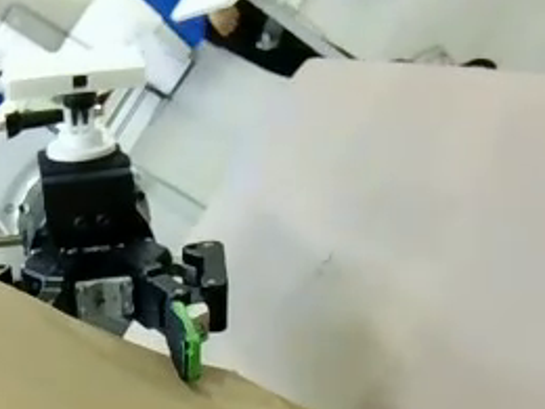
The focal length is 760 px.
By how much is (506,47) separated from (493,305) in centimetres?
197.7

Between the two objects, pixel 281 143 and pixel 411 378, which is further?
pixel 281 143

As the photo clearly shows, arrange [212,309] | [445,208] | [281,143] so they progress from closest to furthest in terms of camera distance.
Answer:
1. [212,309]
2. [445,208]
3. [281,143]

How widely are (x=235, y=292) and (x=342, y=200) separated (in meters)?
0.137

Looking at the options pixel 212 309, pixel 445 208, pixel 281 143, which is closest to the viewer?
pixel 212 309

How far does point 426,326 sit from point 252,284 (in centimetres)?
24.7

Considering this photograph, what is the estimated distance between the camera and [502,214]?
418mm

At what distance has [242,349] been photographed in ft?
1.941

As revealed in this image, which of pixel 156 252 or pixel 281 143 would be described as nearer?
pixel 156 252

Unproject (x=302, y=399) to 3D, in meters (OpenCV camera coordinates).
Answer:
(0.020, 0.125, 0.482)

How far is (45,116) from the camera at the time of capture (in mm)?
415

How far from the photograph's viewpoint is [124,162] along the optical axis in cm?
41.2

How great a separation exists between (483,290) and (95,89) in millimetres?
233

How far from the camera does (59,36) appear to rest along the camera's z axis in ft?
18.336

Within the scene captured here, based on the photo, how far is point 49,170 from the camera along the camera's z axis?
15.66 inches

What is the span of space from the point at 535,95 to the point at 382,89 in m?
0.202

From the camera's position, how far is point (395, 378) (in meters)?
0.414

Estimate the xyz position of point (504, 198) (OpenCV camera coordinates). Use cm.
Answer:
(13.2, -0.6, 42.4)

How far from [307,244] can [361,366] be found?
0.539ft

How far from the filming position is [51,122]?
41.9 cm

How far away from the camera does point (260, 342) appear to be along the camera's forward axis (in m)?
0.575

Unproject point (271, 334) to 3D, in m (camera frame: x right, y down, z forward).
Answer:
(-0.001, 0.096, 0.563)
